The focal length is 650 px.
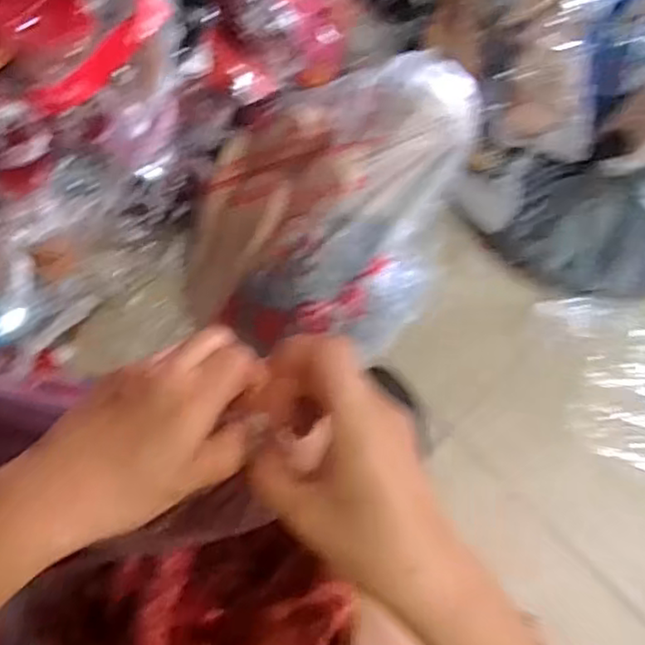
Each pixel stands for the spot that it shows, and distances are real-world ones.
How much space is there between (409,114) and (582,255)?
1.164ft

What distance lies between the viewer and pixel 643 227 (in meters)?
1.01

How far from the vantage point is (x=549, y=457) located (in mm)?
977

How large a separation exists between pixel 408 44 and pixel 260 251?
0.40 metres

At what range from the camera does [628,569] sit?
0.97 m

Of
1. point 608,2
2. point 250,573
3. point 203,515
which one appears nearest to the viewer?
point 203,515

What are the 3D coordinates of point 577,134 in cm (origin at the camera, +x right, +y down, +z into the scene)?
(34.7, -27.0, 93.9)

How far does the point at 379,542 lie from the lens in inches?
12.08

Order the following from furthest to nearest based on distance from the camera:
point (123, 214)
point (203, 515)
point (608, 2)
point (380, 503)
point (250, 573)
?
point (608, 2) > point (123, 214) > point (250, 573) > point (203, 515) > point (380, 503)

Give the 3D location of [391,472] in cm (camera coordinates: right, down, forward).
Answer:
(2.7, 6.3, 31.0)

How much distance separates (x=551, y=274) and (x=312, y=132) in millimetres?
415

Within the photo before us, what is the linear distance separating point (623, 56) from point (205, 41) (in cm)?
58.1

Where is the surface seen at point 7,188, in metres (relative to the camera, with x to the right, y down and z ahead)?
(-0.339, -0.143, 0.639)

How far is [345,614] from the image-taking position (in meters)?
0.44

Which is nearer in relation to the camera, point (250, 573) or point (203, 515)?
point (203, 515)

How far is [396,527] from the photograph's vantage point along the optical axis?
30.8 centimetres

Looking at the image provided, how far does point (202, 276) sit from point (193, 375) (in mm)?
635

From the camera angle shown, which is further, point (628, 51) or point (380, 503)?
point (628, 51)

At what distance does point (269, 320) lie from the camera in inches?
32.91

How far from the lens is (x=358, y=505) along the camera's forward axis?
1.011 feet

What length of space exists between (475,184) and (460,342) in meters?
0.24

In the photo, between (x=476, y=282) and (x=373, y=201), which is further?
(x=476, y=282)

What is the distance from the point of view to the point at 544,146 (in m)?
0.95
